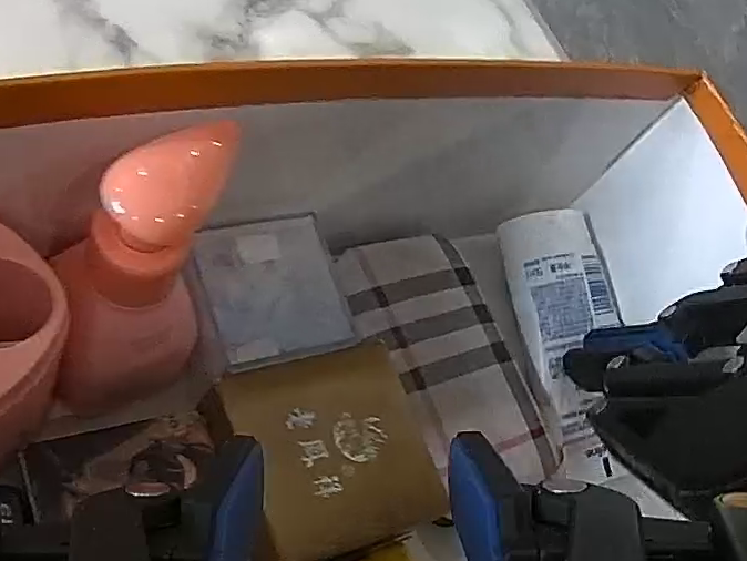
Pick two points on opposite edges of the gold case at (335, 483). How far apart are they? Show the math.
True size ≈ 5.8 cm
Edges: (294, 360), (358, 550)
Size in pixels = √((358 - 294)² + (550 - 360)²) = 200 px
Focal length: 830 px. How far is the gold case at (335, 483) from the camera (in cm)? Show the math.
Distance = focal length · true size / size in pixels = 830 · 5.8 / 200 = 24.1 cm
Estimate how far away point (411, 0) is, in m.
0.42
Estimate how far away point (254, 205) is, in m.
0.25
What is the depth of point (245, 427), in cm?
22.2
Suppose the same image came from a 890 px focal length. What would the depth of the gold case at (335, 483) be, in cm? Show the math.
Distance = focal length · true size / size in pixels = 890 · 5.8 / 200 = 25.8 cm
